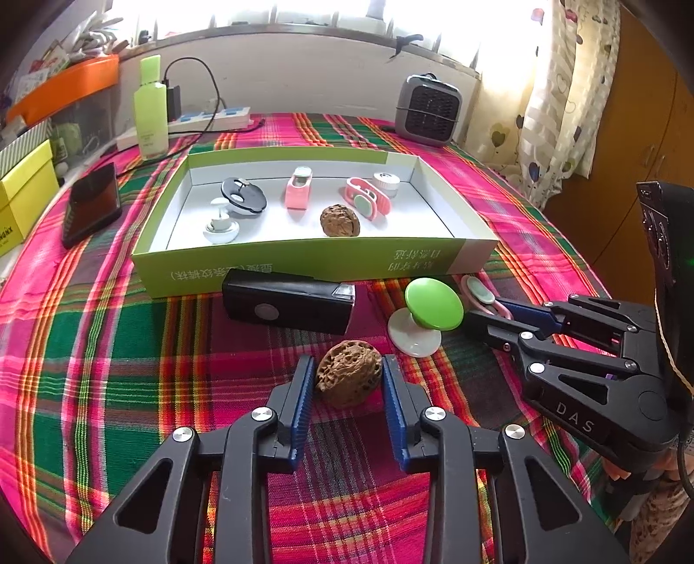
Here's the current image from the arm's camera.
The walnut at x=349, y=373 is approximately 0.03 m in width.
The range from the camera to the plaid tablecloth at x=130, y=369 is 0.11 m.
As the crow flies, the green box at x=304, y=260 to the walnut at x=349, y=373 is 0.07 m.
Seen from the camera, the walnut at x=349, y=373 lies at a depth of 0.11 m.
